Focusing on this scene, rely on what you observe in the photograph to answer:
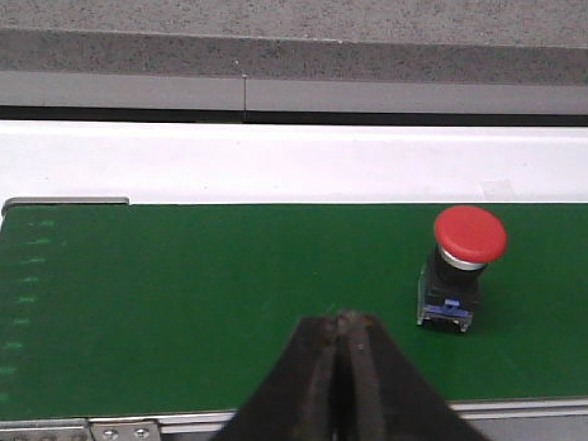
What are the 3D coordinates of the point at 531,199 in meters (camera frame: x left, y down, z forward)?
(-0.209, -0.018, 0.538)

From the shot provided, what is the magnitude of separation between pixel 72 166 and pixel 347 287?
0.909 ft

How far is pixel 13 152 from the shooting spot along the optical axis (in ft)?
1.782

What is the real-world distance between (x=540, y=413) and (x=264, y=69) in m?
0.348

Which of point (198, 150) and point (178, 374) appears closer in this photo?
point (178, 374)

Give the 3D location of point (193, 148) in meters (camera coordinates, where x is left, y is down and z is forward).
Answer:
(0.089, -0.063, 0.560)

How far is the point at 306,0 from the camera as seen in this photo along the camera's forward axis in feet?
1.828

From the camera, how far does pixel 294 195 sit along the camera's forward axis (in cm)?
53.0

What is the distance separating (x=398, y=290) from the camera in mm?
388

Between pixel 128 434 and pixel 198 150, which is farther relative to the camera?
pixel 198 150

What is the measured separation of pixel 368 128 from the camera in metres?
0.591

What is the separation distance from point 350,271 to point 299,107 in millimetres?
235

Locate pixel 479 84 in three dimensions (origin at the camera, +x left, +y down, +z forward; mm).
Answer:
(-170, -125, 563)

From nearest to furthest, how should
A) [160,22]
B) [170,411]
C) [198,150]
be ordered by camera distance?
[170,411] < [160,22] < [198,150]

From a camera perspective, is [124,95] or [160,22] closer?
[160,22]

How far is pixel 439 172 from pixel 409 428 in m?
0.503

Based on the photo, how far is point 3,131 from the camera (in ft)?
1.836

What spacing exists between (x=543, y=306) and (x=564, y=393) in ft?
0.191

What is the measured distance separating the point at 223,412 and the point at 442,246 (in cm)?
14.5

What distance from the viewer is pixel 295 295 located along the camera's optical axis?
38.2 centimetres

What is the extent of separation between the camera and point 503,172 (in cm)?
56.0

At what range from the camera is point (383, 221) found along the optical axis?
1.398ft

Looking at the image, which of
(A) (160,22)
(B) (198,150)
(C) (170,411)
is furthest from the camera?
(B) (198,150)
